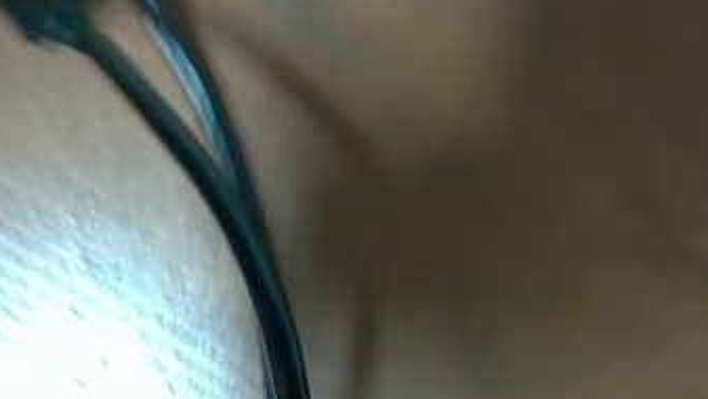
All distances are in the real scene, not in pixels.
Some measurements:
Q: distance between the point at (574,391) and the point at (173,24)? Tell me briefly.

It's about 110 mm.

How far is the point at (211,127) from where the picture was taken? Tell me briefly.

Its depth is about 134 mm.

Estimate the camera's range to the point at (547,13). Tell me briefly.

Maybe 140 mm.

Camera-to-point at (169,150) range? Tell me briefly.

Roughly 133 mm from the viewpoint.

